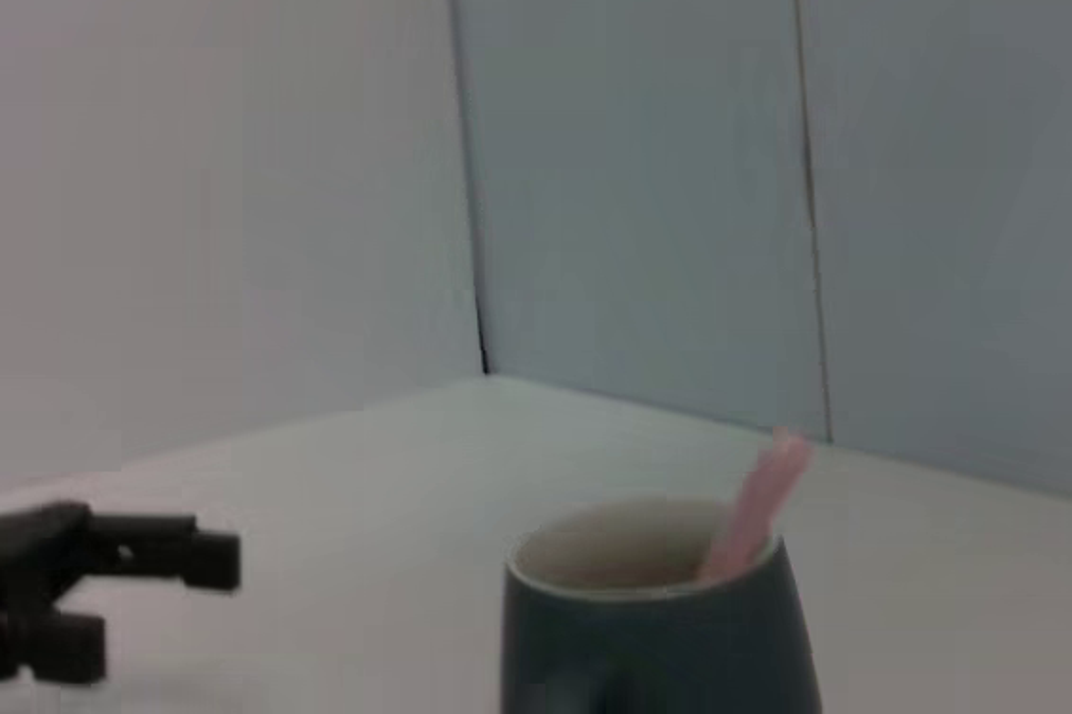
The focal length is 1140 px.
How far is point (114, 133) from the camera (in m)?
0.809
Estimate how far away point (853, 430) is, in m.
0.700
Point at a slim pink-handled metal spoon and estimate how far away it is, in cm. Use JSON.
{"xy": [743, 533], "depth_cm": 33.1}
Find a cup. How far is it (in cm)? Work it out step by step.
Position in the image: (612, 627)
Opposite edges: (504, 606), (800, 606)
Size in pixels = 800 - 504 = 296 px
True size: about 8.2 cm
Distance from the camera = focal length * true size / size in pixels = 1140 * 8.2 / 296 = 31.6 cm
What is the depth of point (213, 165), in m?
0.852
